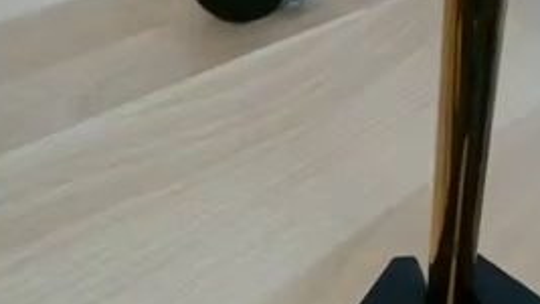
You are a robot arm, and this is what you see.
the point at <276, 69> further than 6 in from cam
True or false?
True.
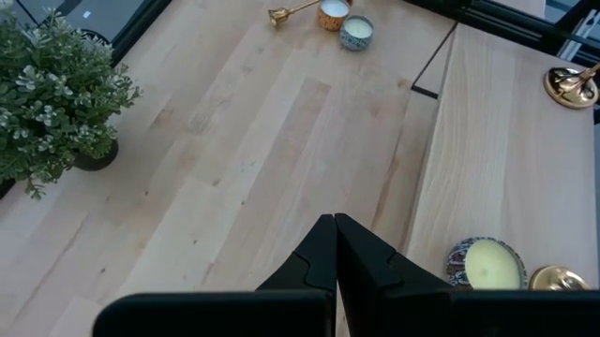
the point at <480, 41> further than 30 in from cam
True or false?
False.
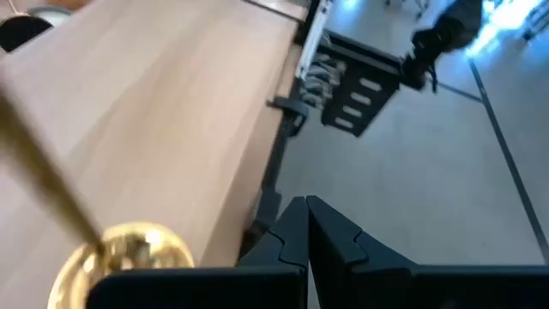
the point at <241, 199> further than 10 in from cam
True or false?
True.
